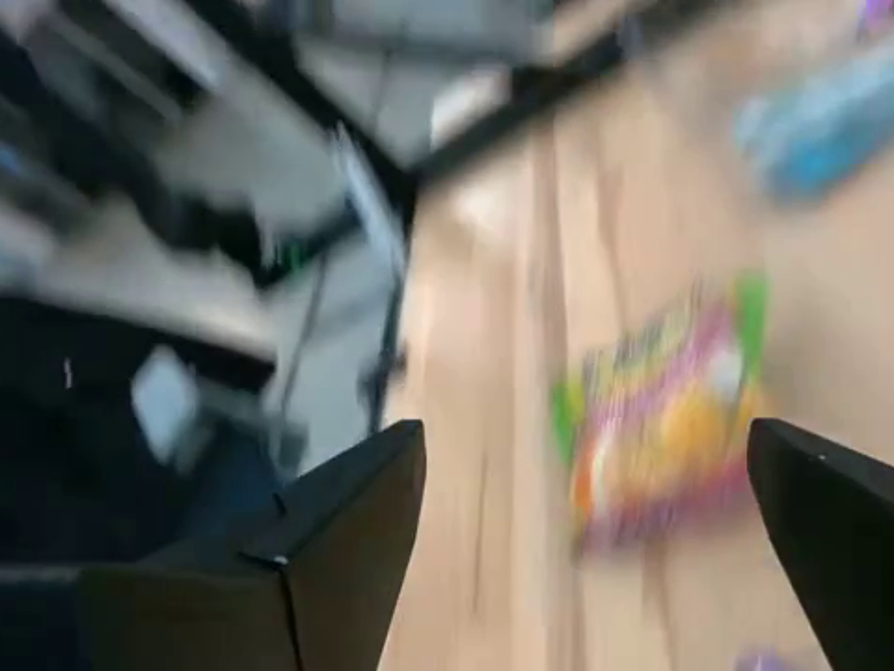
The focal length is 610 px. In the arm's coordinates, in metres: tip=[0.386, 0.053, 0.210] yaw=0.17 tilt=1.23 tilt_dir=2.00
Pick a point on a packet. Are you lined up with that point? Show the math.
Packet: at (660, 420)
Spot straight below the gripper: below the image
Gap right in the image ≈ -0.040 m
Gap up in the image ≈ 0.109 m
Image right, in the arm's axes = (cos(yaw), sin(yaw)) = (cos(0.17), sin(0.17)) = (0.986, 0.169)
Image up, in the arm's axes = (-sin(yaw), cos(yaw)) = (-0.169, 0.986)
Move = gap right × image right + gap up × image up = -0.040 × (0.986, 0.169) + 0.109 × (-0.169, 0.986) = (-0.058, 0.101) m
Target = tip + move = (0.386, 0.053) + (-0.058, 0.101) = (0.328, 0.154) m
Distance to move = √((-0.058)² + 0.101²) = 0.116 m
Lined up (within 0.02 m)? 0.116 ≥ 0.02, so no
